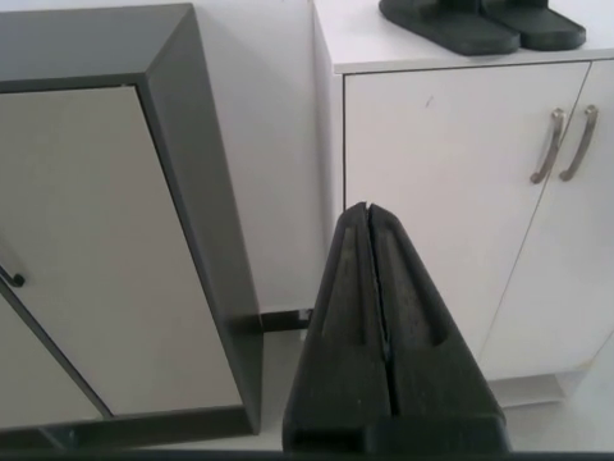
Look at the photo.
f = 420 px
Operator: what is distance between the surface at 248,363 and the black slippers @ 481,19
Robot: Around 76.9 cm
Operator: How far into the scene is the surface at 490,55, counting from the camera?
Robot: Around 41.9 cm
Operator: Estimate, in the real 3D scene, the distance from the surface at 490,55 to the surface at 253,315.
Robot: Around 80.7 cm
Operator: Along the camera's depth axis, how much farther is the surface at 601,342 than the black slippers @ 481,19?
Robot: Around 38.9 cm
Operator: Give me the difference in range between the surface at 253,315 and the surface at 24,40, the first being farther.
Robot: Around 54.0 cm
